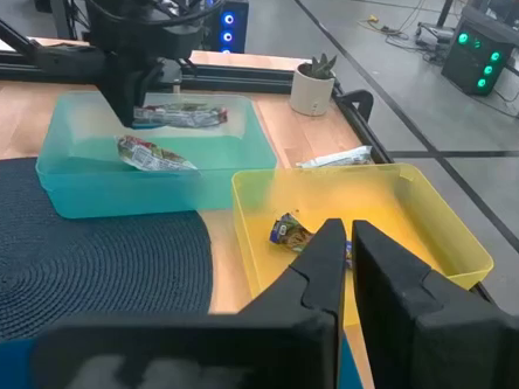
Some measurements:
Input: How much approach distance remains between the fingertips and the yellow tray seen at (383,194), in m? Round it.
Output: Something like 0.40 m.
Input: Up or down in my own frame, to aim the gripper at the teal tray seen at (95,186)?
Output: The gripper should go down.
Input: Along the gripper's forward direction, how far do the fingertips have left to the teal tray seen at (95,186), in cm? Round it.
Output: Something like 27 cm.
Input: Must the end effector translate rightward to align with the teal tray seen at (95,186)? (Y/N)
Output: N
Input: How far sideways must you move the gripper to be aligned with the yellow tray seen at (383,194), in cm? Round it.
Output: From here, 9 cm to the right.
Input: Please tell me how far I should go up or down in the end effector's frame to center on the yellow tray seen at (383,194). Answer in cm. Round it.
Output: Go 15 cm down.
